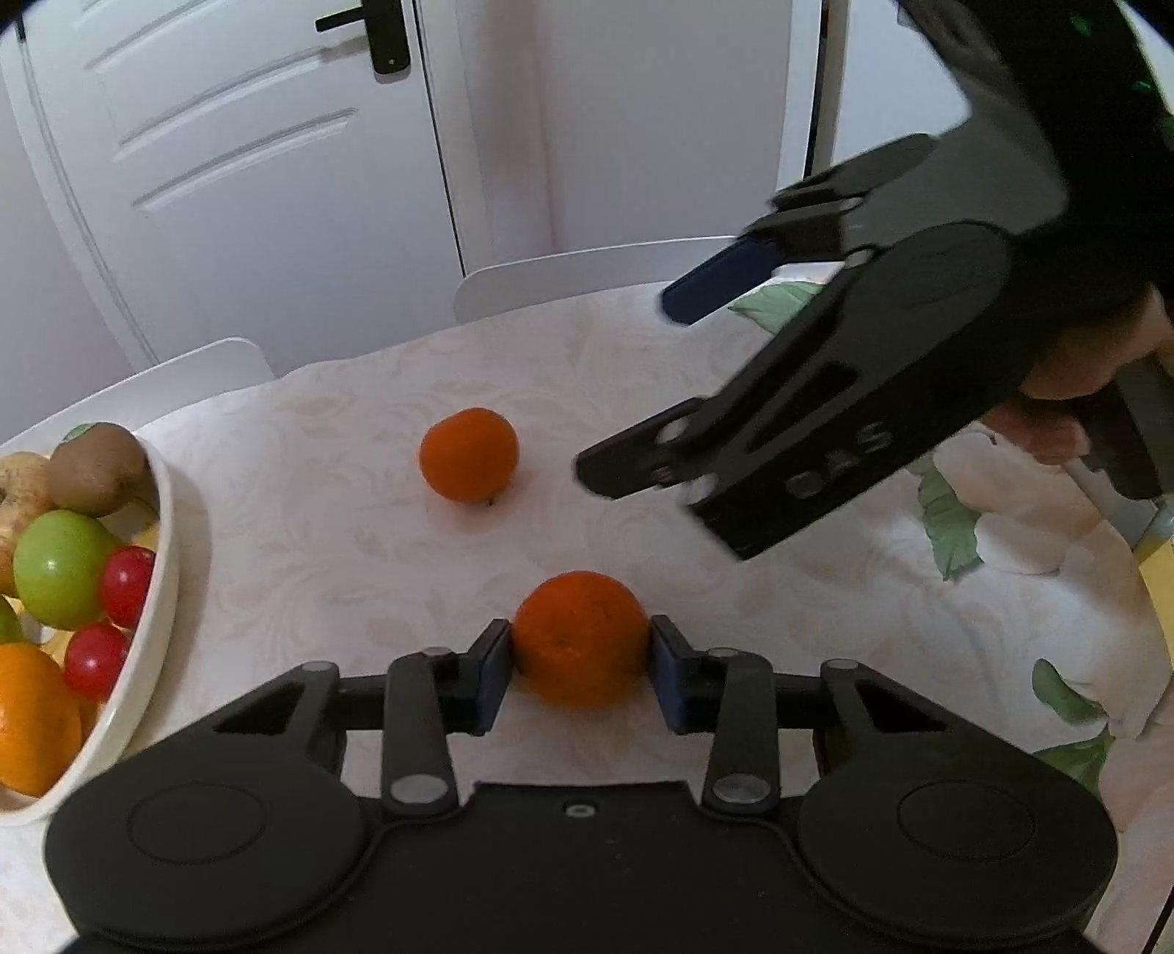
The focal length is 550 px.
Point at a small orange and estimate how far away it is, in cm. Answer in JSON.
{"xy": [579, 638], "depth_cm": 12.5}
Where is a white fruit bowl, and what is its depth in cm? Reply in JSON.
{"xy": [158, 587], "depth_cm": 14.2}
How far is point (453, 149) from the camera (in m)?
0.816
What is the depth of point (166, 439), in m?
0.227
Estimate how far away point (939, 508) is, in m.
0.181
